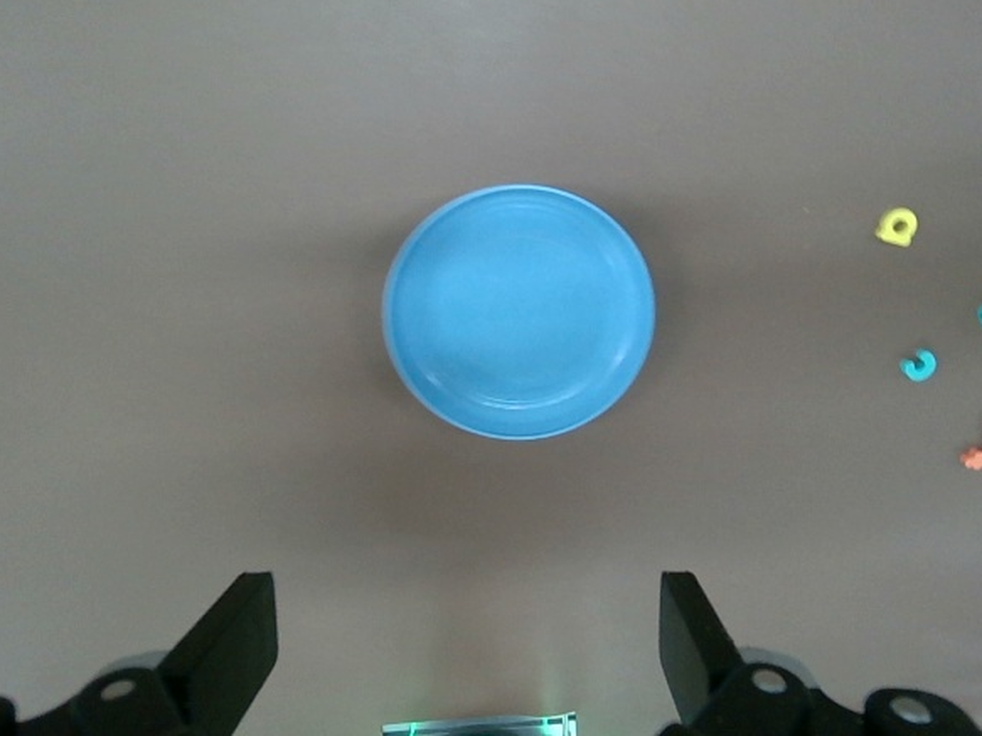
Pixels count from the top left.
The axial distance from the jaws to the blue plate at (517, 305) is 34.0 centimetres.
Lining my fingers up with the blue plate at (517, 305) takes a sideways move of 1.5 centimetres to the right.
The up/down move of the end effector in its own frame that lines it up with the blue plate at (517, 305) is 5.8 centimetres up.
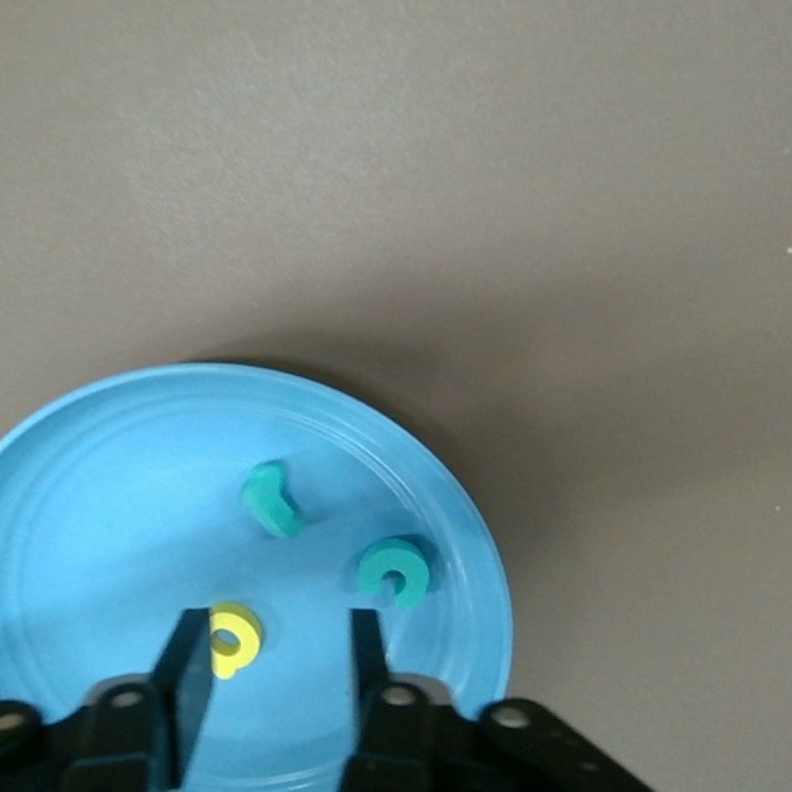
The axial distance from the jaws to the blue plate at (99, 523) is 6.4 centimetres.
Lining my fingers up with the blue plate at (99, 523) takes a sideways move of 6.8 centimetres to the left.
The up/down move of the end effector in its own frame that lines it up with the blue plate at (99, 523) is 1.4 centimetres up.
